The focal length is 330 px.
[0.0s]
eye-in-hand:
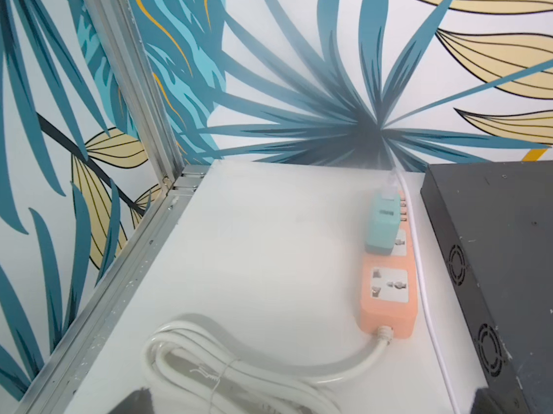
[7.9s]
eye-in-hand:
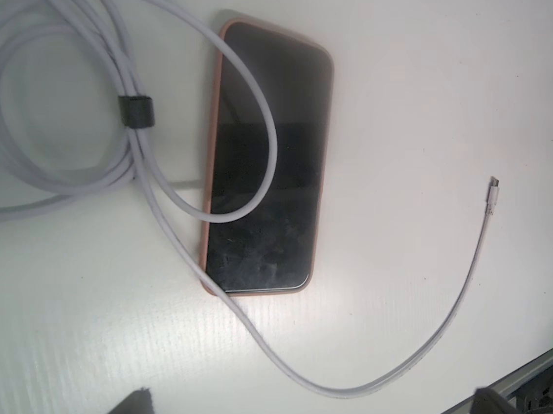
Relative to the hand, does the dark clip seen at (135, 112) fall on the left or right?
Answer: left
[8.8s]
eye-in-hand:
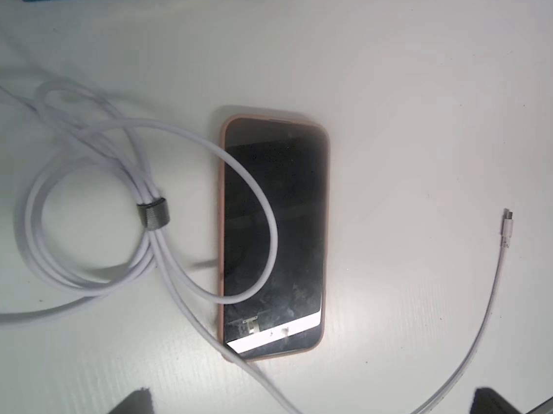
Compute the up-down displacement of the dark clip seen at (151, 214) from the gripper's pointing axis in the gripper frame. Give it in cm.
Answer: 0.6 up
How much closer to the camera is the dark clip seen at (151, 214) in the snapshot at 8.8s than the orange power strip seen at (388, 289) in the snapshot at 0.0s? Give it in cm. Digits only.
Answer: 11.0
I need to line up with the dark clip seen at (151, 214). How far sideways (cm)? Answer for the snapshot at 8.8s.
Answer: 8.8 to the left
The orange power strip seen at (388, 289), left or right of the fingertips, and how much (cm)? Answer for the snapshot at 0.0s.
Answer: 6.9 to the right
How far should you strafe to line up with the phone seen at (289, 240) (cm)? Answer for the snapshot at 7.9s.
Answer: 1.4 to the left
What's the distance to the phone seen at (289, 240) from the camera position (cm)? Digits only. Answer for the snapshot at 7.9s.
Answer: 21.1
